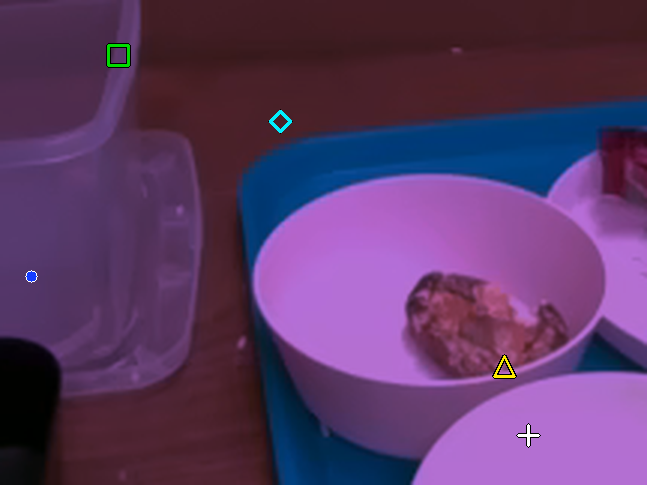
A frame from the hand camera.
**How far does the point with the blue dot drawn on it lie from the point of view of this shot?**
33.3 centimeters.

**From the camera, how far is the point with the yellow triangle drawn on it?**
32.0 centimeters.

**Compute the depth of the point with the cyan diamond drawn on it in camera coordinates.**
53.0 centimeters.

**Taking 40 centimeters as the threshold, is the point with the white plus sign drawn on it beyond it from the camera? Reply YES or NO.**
NO.

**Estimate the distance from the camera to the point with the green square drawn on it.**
35.0 centimeters.

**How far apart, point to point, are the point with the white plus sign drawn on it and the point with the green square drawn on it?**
19.5 centimeters.

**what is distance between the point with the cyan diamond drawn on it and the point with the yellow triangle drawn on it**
25.0 centimeters.

